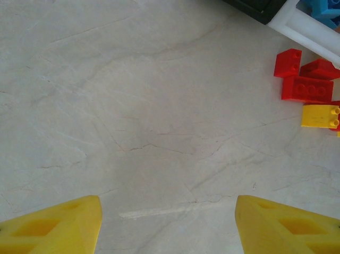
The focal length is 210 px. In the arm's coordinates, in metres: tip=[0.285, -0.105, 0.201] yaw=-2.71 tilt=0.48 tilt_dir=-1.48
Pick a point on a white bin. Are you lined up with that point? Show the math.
White bin: pixel (302, 26)
Where the gripper would land: (143, 154)
Offset right in the picture ~ 0.196 m
Offset up in the picture ~ 0.161 m
Picture right, in the arm's axes = (cos(yaw), sin(yaw)) = (cos(-2.71), sin(-2.71)) = (-0.908, -0.418)
Picture up, in the arm's axes = (-sin(yaw), cos(yaw)) = (0.418, -0.908)
Move = offset right * picture right + offset up * picture up = 0.196 * (-0.908, -0.418) + 0.161 * (0.418, -0.908) = (-0.111, -0.228) m
Target = tip + move = (0.285, -0.105) + (-0.111, -0.228) = (0.174, -0.333) m
Length of the move = sqrt((-0.111)**2 + (-0.228)**2) = 0.254 m
Lined up (within 0.02 m)? 0.254 >= 0.02, so no
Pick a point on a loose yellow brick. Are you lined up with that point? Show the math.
Loose yellow brick: pixel (320, 116)
Where the gripper would land: (143, 154)
Offset right in the picture ~ 0.242 m
Offset up in the picture ~ 0.050 m
Picture right, in the arm's axes = (cos(yaw), sin(yaw)) = (cos(-2.71), sin(-2.71)) = (-0.908, -0.418)
Picture up, in the arm's axes = (-sin(yaw), cos(yaw)) = (0.418, -0.908)
Move = offset right * picture right + offset up * picture up = 0.242 * (-0.908, -0.418) + 0.050 * (0.418, -0.908) = (-0.199, -0.147) m
Target = tip + move = (0.285, -0.105) + (-0.199, -0.147) = (0.086, -0.252) m
Length of the move = sqrt((-0.199)**2 + (-0.147)**2) = 0.247 m
Lined up (within 0.02 m)? 0.247 >= 0.02, so no
